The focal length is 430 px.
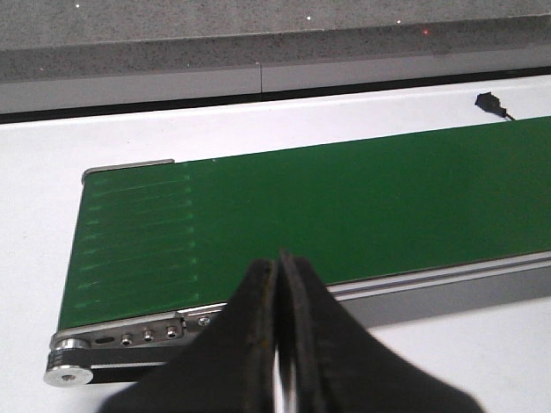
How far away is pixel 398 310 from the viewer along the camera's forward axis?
13.75 inches

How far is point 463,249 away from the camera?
12.67 inches

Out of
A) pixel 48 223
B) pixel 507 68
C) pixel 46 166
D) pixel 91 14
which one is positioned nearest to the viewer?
pixel 48 223

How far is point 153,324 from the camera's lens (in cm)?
28.5

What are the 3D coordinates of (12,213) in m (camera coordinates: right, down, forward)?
(-0.265, 0.007, 0.440)

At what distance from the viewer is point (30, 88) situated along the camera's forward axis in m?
0.519

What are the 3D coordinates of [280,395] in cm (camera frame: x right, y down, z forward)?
(0.1, 4.6, 10.8)

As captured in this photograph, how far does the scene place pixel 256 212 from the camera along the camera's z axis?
1.144 ft

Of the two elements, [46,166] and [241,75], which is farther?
[241,75]

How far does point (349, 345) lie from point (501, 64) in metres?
0.650

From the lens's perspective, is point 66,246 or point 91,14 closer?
point 66,246

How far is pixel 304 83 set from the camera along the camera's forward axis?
0.575 m

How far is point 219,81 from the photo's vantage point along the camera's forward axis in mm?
553

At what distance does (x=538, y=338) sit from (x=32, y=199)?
0.486 meters

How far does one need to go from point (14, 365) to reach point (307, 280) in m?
0.329

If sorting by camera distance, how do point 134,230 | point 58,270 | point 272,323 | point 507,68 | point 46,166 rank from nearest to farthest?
point 272,323 < point 134,230 < point 58,270 < point 46,166 < point 507,68

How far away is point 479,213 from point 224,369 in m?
0.326

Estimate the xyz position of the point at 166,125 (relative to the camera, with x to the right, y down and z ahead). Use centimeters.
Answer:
(-13.7, -10.2, 54.0)

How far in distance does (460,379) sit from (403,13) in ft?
1.392

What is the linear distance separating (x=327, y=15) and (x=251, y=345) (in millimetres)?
536

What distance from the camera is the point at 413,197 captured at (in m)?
0.358

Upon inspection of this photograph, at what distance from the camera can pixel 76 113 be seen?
21.80 inches

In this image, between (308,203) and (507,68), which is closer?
(308,203)
